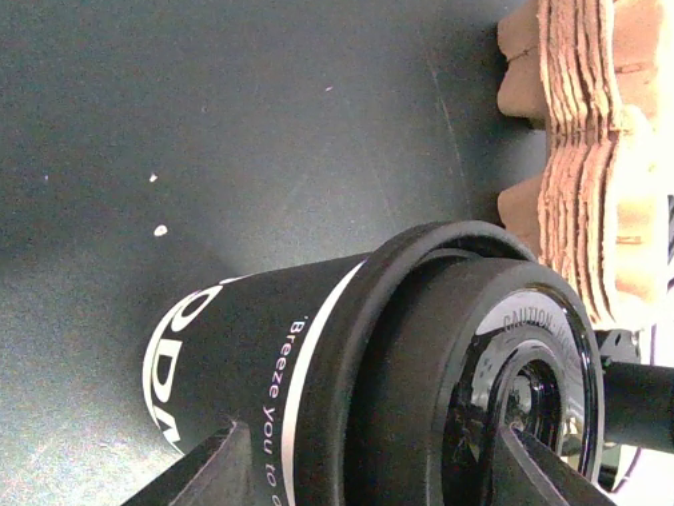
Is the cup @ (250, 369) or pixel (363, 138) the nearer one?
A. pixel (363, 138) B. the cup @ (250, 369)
B.
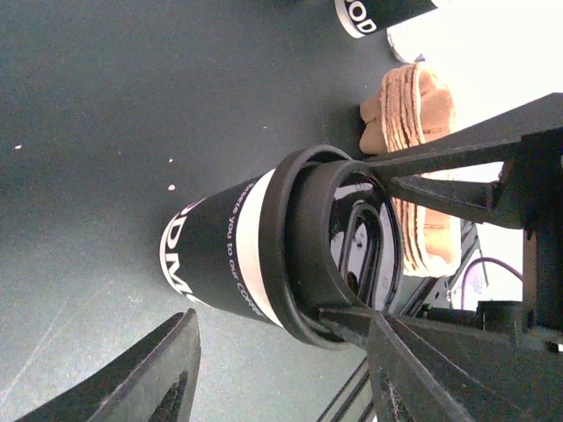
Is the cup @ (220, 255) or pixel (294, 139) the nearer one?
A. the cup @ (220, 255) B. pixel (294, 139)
A.
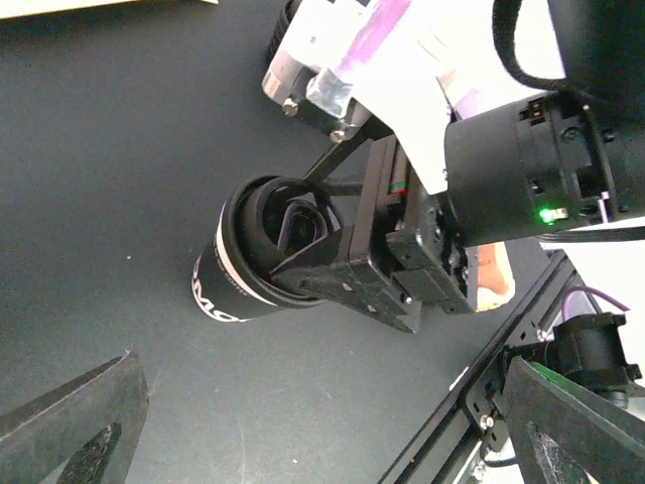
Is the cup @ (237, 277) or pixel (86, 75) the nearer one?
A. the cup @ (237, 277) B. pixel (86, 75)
A.
